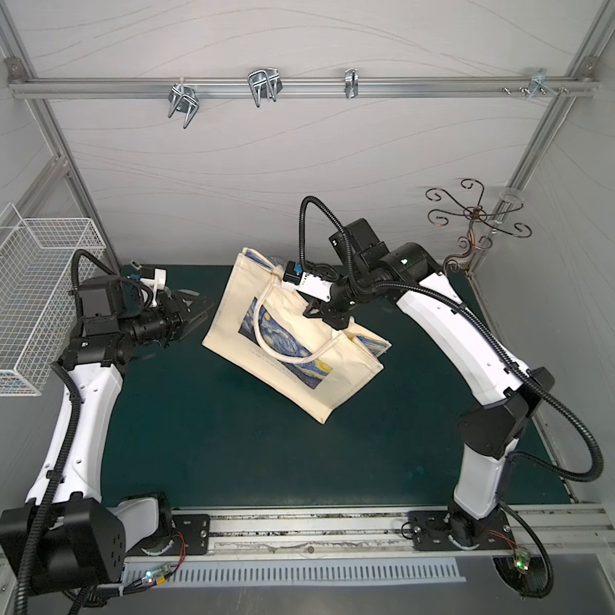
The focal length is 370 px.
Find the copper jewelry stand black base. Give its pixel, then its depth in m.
(478, 212), 0.910 m
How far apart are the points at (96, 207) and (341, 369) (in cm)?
85.0
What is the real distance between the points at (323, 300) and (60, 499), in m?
0.455
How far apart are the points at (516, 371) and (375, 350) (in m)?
0.295
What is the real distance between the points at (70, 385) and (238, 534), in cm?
49.5
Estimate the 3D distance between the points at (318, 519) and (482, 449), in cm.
40.9
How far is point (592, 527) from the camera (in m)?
0.772
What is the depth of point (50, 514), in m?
0.406
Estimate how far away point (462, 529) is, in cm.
66.0
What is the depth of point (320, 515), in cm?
78.4
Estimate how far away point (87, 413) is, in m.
0.465
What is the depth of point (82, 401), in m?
0.474
